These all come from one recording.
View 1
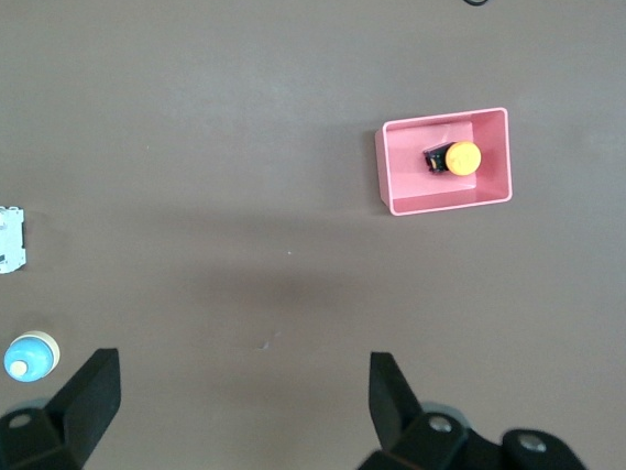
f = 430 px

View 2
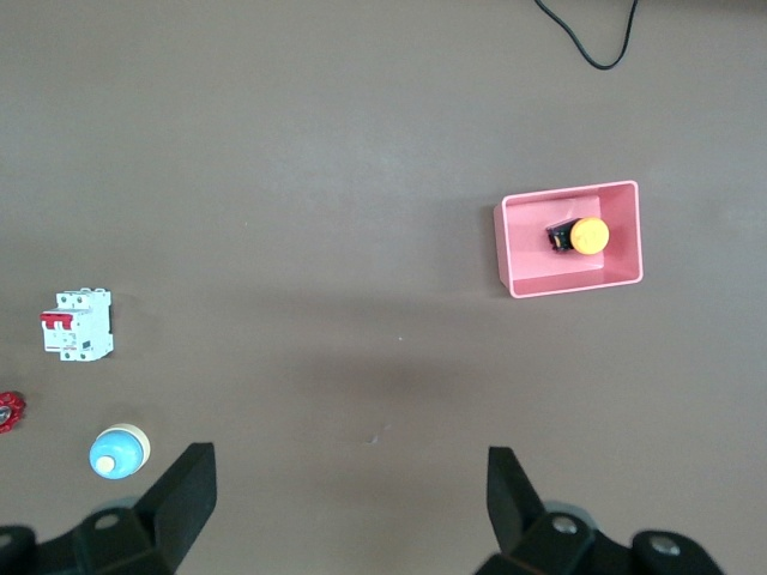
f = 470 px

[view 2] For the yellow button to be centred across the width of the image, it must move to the left.
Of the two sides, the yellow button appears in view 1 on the right.
